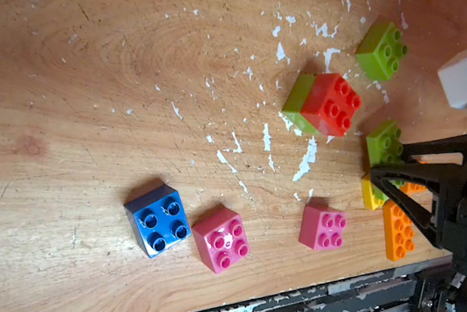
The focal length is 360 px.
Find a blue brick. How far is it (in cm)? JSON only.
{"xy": [157, 217], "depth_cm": 21.9}
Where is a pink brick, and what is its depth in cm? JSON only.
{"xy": [218, 232], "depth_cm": 24.7}
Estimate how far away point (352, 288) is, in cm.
38.1
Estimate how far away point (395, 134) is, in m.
0.35
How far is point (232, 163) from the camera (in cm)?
26.7
